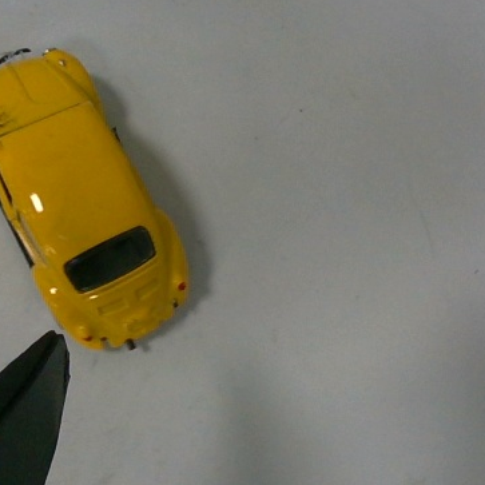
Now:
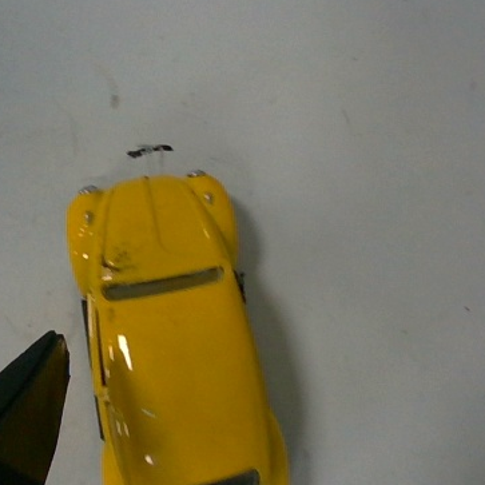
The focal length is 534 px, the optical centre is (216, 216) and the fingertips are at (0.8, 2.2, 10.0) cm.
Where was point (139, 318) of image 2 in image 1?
[22, 141]
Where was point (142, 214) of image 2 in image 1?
[10, 84]
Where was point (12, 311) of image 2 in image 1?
out of view
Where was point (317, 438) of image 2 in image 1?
[206, 230]
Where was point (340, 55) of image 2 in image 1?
out of view
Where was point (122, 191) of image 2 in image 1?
out of view
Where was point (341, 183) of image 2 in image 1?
[177, 43]
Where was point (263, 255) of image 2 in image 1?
[128, 110]
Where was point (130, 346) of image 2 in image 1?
[20, 162]
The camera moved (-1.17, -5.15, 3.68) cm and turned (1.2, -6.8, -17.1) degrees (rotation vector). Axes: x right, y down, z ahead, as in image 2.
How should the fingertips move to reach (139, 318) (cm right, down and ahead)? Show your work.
Match in image 1: (22, 141)
Lens distortion: small
With the camera's turn undone = (22, 141) rotated by (-1.2, 6.8, 17.1) degrees = (118, 112)
Parallax in y = 112 - 318 = -206 px
Pixels from centre = 112 - 216 = -104 px
Depth = (focal length * move down - pixels from centre * move ahead) / parallax = (534 * (-5.15) - (-104) * 3.68) / (-206) = (-2750.1 - (-382.72)) / (-206) = -2367.38 / (-206) = 11.5 cm
Right of the camera = (x - centre x) * depth / focal length = (139 - 216) * 11.5 / 534 = -1.7 cm
Down from the camera = (y - centre y) * depth / focal length = (318 - 216) * 11.5 / 534 = 2.2 cm
From the fingertips = (right, down, depth) - fingertips = (-1.7, 2.2, 11.5) - (0.8, 2.2, 10.0) = (-2.5, 0.0, 1.5) cm
If I closed now, would that point be between the fingertips? maybe
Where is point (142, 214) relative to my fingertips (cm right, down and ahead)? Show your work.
Match in image 1: (10, 84)
Lens distortion: small
With the camera's turn undone = (10, 84) rotated by (-1.2, 6.8, 17.1) degrees = (124, 56)
Parallax in y = 56 - 214 = -158 px
Pixels from centre = 56 - 216 = -160 px
Depth = (focal length * move down - pixels from centre * move ahead) / parallax = (534 * (-5.15) - (-160) * 3.68) / (-158) = (-2750.1 - (-588.8)) / (-158) = -2161.3 / (-158) = 13.7 cm
Right of the camera = (x - centre x) * depth / focal length = (142 - 216) * 13.7 / 534 = -1.9 cm
Down from the camera = (y - centre y) * depth / focal length = (214 - 216) * 13.7 / 534 = -0.1 cm
From the fingertips = (right, down, depth) - fingertips = (-1.9, -0.1, 13.7) - (0.8, 2.2, 10.0) = (-2.7, -2.3, 3.7) cm
If I closed now, would that point be between the fingertips? no
